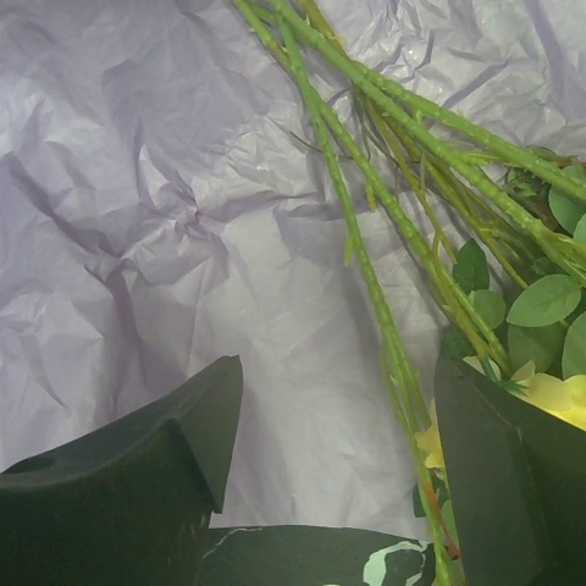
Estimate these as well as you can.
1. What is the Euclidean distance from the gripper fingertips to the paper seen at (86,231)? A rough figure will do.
16 cm
